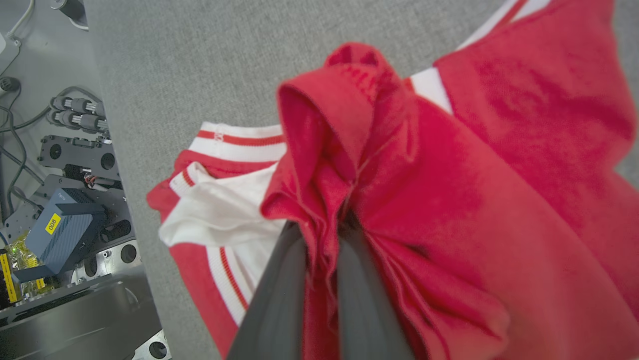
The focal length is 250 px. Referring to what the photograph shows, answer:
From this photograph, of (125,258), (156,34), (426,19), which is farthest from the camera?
(125,258)

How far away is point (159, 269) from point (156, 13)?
0.141m

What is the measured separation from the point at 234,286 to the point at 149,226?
6.6 centimetres

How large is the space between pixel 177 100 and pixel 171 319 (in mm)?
120

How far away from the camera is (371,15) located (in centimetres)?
10.8

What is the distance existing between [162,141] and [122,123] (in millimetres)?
32

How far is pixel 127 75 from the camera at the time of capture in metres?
0.133

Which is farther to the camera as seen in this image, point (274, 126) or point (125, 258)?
point (125, 258)

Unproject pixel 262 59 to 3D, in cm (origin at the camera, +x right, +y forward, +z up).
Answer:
(-2.7, 11.6, 5.6)

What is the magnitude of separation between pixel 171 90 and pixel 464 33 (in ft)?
0.468

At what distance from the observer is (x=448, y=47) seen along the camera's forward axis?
0.104 m

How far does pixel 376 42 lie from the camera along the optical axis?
0.352 ft

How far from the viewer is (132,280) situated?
0.335 meters

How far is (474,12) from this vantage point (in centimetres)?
10.3

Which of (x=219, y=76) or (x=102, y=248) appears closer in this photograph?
(x=219, y=76)

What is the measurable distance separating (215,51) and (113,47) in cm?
6.9

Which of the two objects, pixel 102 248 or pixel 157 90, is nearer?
pixel 157 90

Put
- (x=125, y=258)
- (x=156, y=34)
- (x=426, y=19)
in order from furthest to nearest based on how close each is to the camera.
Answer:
(x=125, y=258)
(x=156, y=34)
(x=426, y=19)

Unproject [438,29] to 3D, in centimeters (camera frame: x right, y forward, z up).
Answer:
(5.2, 10.4, 6.4)

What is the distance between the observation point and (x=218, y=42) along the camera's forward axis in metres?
0.121

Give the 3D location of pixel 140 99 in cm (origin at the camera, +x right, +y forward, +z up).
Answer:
(-9.8, 13.1, 4.2)

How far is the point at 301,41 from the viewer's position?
11.3 centimetres

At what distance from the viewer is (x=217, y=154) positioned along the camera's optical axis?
0.114 meters
